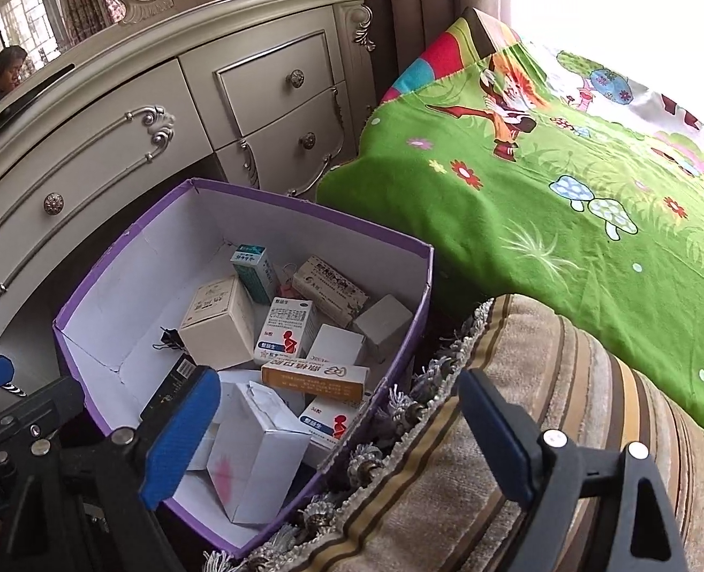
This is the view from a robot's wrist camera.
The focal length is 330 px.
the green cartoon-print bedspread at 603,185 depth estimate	27 cm
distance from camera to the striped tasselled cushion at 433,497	10 cm
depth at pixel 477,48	35 cm
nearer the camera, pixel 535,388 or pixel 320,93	pixel 535,388
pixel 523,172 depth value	28 cm
